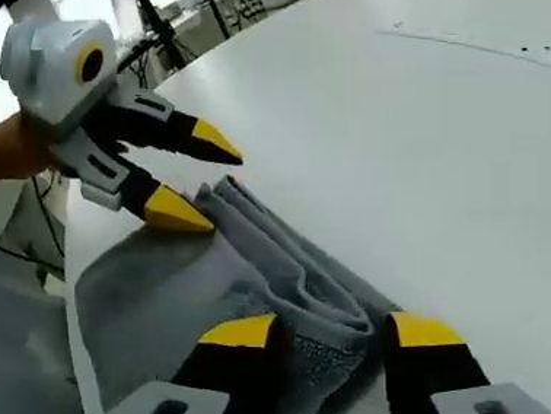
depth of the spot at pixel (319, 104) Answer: 32 centimeters
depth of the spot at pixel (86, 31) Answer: 15 centimeters
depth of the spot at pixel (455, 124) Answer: 22 centimeters
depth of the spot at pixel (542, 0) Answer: 30 centimeters
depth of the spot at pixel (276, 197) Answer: 26 centimeters
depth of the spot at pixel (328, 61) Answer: 39 centimeters
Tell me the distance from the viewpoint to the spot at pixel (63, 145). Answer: 18 centimeters
